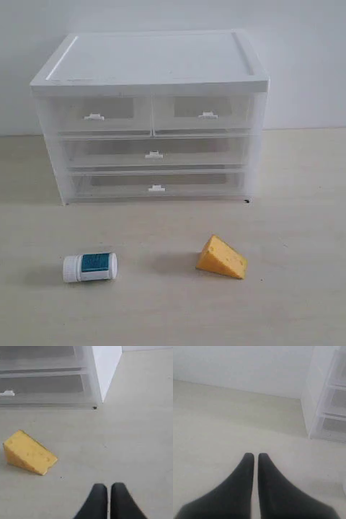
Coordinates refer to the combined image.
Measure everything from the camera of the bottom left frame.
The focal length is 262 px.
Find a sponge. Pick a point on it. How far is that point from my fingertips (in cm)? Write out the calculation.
Where the fingertips would meet: pixel (109, 500), depth ≈ 12.0 cm
Sponge: pixel (29, 453), depth ≈ 36.3 cm
Forward = object depth - fingertip depth = 36.3 - 12.0 = 24.3 cm
Right of the fingertips ≈ -11.2 cm
Down from the fingertips ≈ -0.1 cm
Straight-line distance = √(forward² + right² + down²) = √(24.3² + (-11.2)² + (-0.1)²) = 26.8 cm
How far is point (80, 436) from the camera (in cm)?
42.3
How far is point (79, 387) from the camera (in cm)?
47.6
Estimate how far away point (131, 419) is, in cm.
44.0
